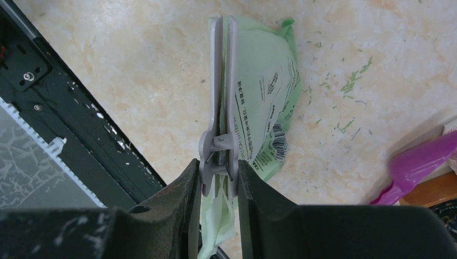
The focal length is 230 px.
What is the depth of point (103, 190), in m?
0.428
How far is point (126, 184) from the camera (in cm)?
42.9
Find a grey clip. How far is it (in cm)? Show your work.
Pixel: (217, 145)
Edges: (218, 16), (218, 174)
Size in the image = 174 - 16 = 158 px
Actual size ≈ 9.1 cm
Distance from the camera = focal length · actual size / size in the image = 230 · 9.1 / 158 = 13.2 cm
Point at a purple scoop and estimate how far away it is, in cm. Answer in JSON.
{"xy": [414, 163], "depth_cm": 36.7}
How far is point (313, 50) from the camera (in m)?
0.359
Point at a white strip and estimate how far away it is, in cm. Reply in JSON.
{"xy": [49, 149], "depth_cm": 40.5}
